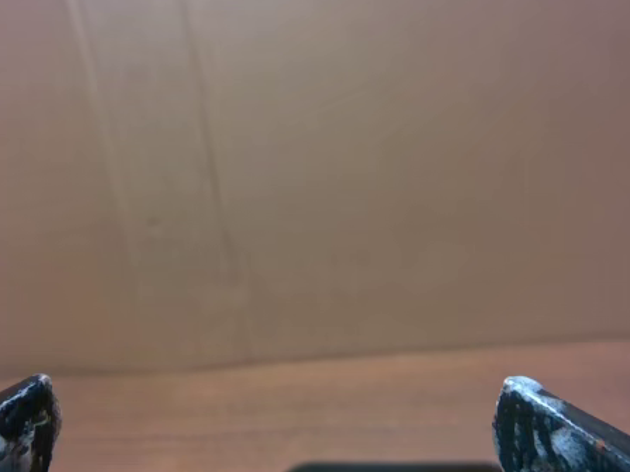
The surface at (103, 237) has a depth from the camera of 25 inches.
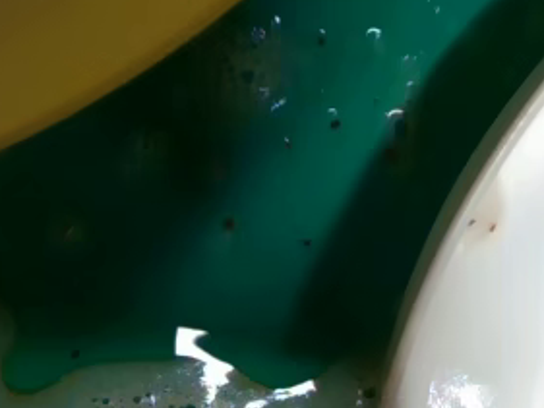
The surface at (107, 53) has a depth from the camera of 3 inches.
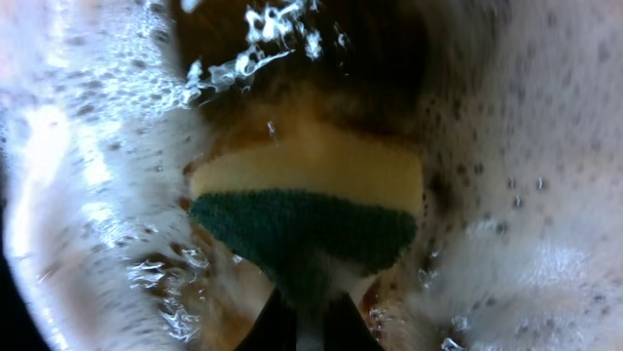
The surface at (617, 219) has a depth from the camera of 3 inches.
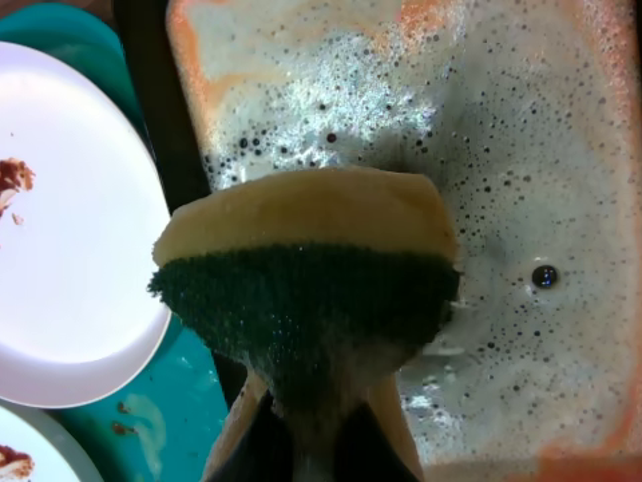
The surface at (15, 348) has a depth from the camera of 10 inches.
